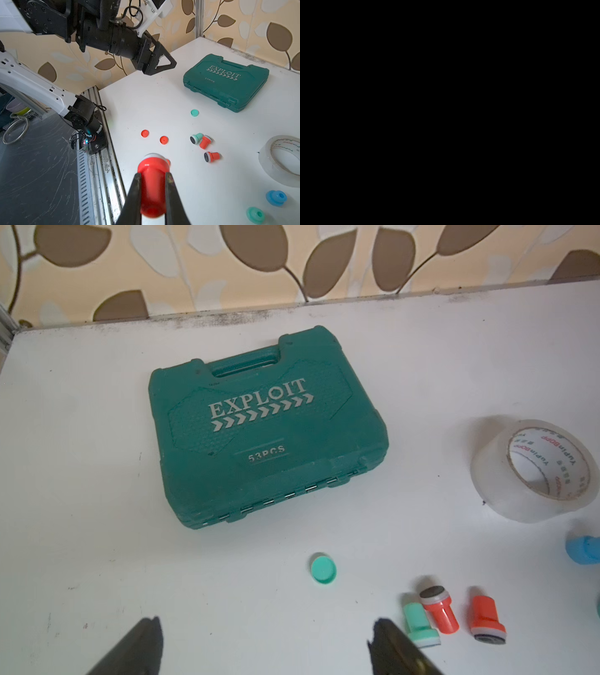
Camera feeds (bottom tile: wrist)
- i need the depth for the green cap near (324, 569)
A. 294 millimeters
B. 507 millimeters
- A
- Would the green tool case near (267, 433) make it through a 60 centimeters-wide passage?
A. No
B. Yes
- B
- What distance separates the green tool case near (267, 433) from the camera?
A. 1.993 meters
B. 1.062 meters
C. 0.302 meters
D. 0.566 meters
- C
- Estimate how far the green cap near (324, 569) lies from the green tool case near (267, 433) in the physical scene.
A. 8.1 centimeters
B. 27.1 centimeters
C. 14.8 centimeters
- C
